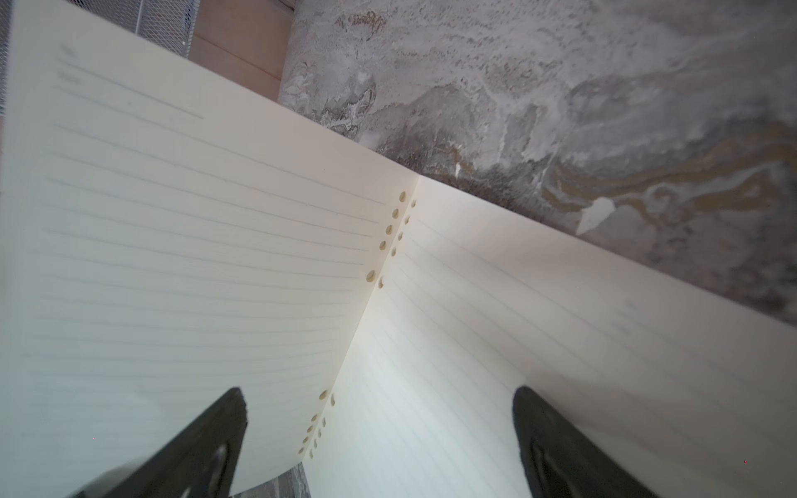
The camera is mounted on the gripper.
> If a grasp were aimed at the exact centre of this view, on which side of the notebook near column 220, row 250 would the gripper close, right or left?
right
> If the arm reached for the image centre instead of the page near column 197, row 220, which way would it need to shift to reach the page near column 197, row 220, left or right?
left
